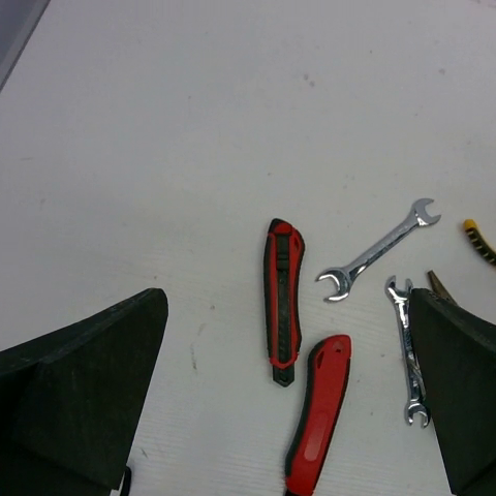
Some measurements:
If you cut the picture in two and binned the half without the shorter wrench near <399, 297>, which half, left or right, did you bin?
left
Splitting the photo down the middle, which half would be safe to throw away if the long silver wrench near <344, 276> is needed, right or left?
left
To put the long silver wrench near <344, 276> at the image centre by turning the camera, should the camera turn right or left?
right
